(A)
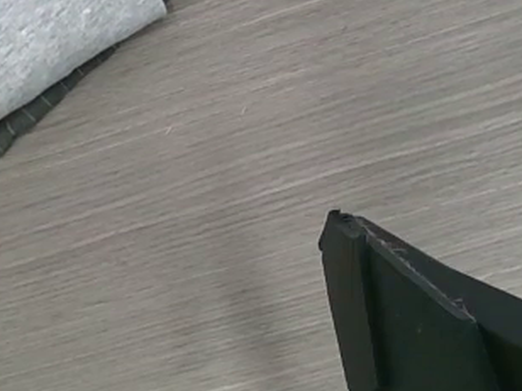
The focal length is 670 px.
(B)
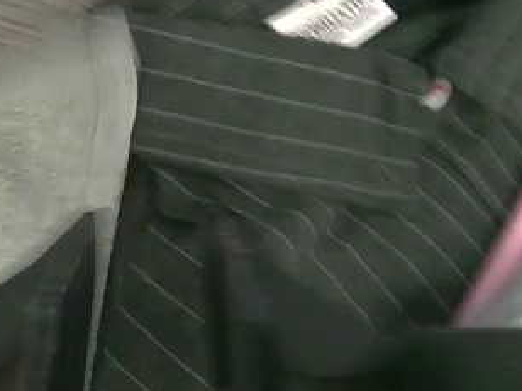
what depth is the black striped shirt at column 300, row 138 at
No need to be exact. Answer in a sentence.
I'd say 204 millimeters.
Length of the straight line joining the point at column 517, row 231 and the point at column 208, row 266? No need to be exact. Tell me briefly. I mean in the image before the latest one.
Roughly 140 millimeters.
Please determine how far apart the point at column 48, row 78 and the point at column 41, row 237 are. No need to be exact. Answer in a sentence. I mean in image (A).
They're about 82 millimeters apart.
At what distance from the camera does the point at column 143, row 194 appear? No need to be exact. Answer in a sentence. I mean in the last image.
It's 194 millimeters away.
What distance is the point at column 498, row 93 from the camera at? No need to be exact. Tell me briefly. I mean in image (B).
Looks like 217 millimeters.
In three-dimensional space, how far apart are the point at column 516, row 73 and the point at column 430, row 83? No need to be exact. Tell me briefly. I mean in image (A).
Estimated: 39 millimeters.
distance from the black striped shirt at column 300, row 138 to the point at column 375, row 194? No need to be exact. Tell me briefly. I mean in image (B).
Just about 31 millimeters.
